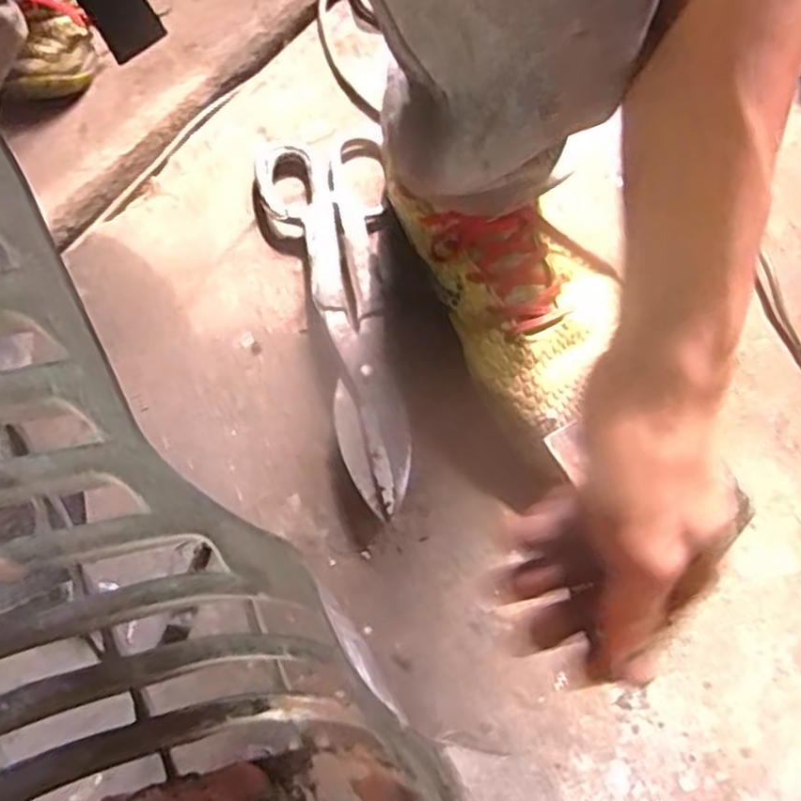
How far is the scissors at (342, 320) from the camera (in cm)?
49.6
